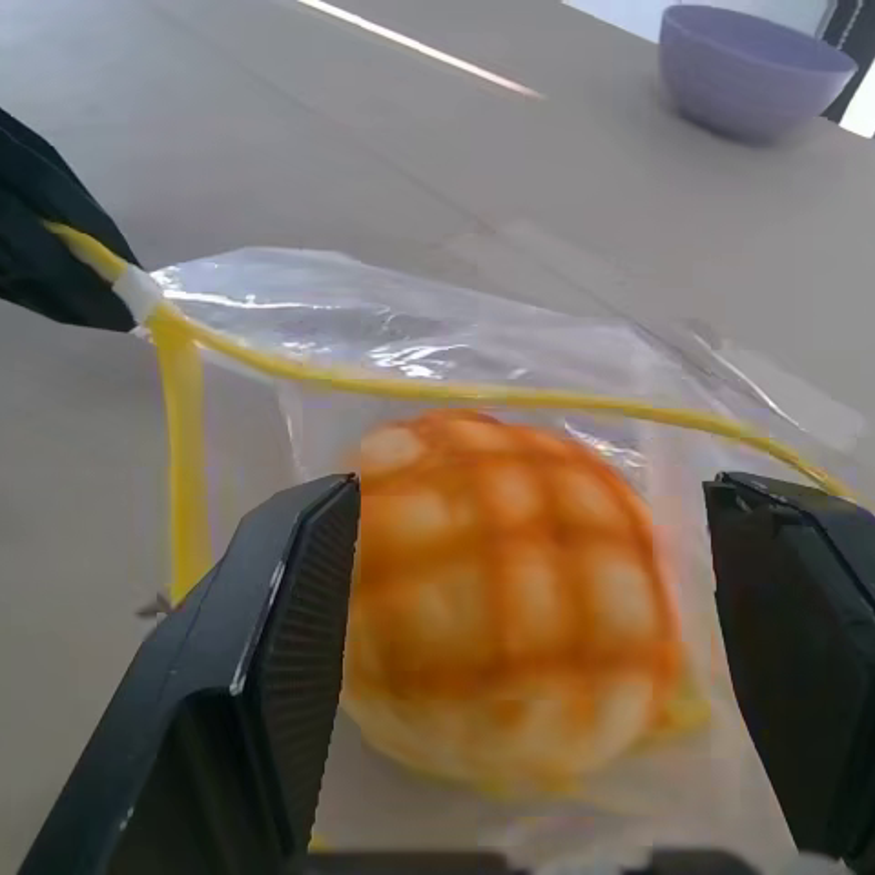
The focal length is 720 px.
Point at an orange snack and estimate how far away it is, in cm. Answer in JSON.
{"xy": [516, 651], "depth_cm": 12.5}
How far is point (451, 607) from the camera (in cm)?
12.9
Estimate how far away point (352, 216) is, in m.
0.312
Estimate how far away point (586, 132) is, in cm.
44.2
